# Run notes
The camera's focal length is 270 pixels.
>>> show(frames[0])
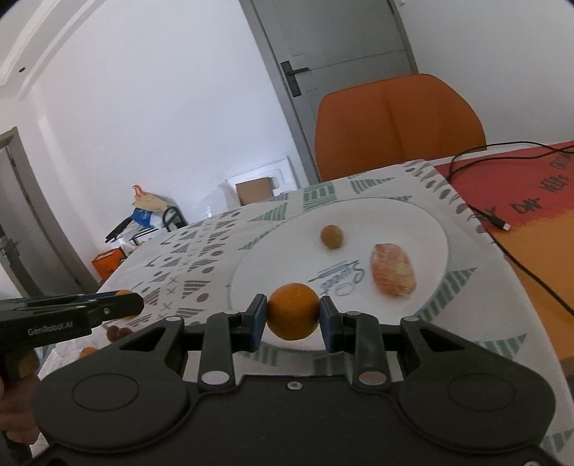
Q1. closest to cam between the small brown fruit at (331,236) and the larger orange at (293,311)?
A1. larger orange

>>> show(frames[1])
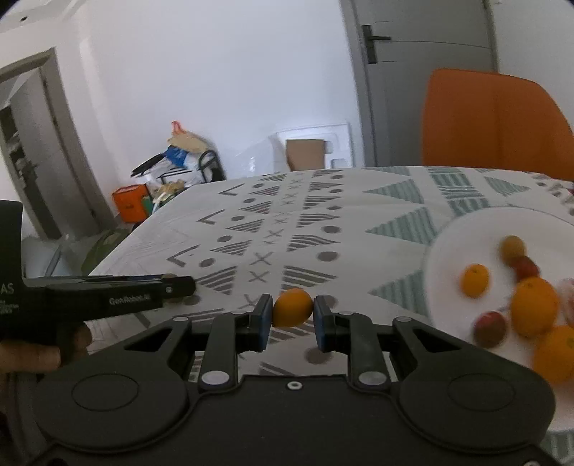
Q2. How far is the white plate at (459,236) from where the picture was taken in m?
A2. 0.193

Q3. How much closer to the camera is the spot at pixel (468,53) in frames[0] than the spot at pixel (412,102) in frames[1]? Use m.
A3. 0.569

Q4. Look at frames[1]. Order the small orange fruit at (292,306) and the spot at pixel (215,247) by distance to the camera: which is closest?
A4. small orange fruit at (292,306)

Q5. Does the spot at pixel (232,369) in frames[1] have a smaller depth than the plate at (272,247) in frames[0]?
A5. yes

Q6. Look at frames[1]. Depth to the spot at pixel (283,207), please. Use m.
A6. 0.353

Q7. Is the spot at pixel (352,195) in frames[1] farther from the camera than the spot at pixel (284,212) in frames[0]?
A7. no

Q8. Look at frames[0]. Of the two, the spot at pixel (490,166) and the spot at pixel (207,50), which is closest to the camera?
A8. spot at pixel (490,166)

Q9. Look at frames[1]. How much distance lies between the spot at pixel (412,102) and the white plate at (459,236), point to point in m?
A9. 1.438

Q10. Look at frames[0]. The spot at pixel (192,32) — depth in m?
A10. 1.270

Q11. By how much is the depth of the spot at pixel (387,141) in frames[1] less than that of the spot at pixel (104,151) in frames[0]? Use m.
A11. 0.270

